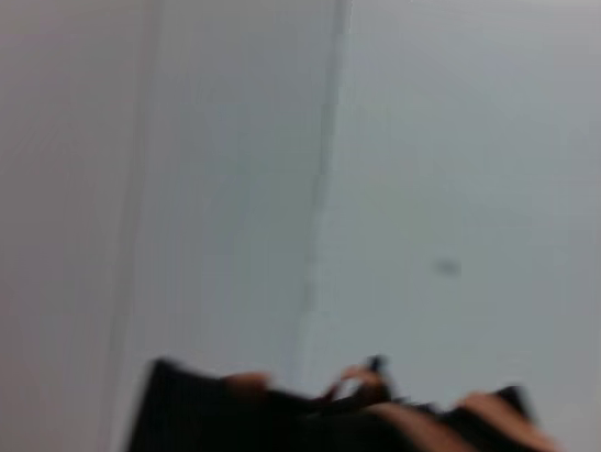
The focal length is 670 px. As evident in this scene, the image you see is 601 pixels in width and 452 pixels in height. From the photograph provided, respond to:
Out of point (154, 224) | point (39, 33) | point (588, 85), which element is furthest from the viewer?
point (588, 85)

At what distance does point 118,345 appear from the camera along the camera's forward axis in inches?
27.54

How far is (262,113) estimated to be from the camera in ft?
2.84

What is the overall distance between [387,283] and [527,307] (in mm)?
191

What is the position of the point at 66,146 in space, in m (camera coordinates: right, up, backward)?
(-0.214, 0.072, -0.622)

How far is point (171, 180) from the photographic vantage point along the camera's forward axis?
74.6 centimetres

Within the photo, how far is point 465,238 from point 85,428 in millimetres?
534

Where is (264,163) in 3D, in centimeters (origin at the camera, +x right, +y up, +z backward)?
(-4.7, 8.2, -87.8)

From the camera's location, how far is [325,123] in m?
0.97

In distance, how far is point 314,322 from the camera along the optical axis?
3.244 ft

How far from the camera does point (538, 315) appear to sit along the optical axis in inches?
34.32

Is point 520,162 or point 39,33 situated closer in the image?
point 39,33

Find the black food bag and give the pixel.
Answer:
(300, 438)

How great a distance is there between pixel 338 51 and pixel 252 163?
0.25 metres

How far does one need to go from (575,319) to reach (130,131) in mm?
591

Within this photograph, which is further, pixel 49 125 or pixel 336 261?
pixel 336 261

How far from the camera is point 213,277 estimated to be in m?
0.84

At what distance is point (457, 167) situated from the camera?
0.92m
